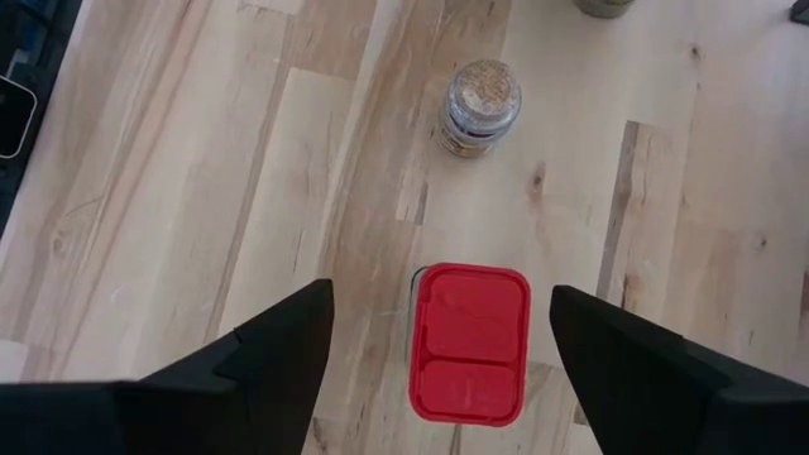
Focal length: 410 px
- claw tip to the red-lidded smoked paprika tin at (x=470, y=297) distance: 0.07 metres
